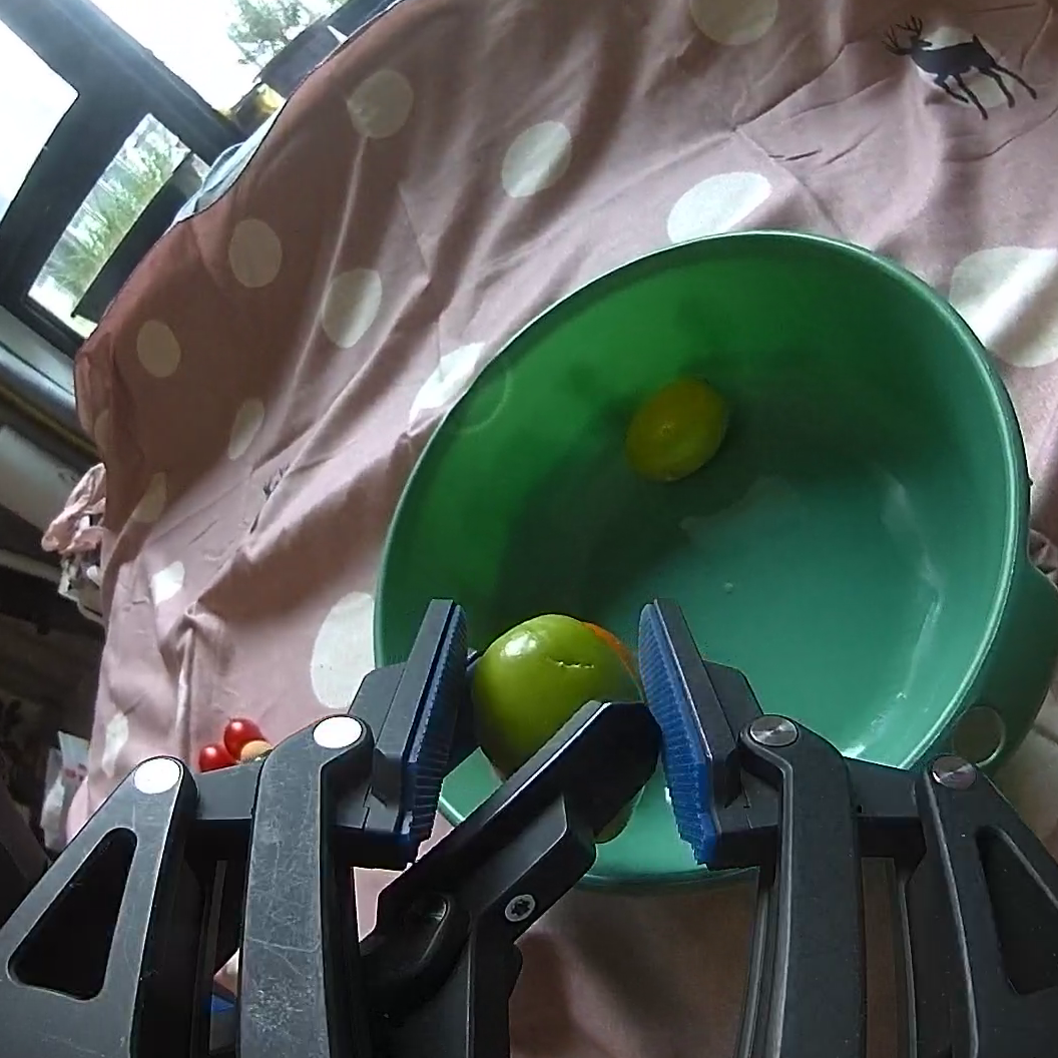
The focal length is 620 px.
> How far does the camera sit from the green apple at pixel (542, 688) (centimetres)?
10.6 centimetres or so.
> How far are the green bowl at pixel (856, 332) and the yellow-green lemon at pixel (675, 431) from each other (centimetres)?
That's roughly 8.0 centimetres.
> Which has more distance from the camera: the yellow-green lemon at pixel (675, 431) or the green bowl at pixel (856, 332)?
The yellow-green lemon, it's more distant.
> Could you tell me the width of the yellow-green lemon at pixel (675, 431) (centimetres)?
Roughly 4.5 centimetres.
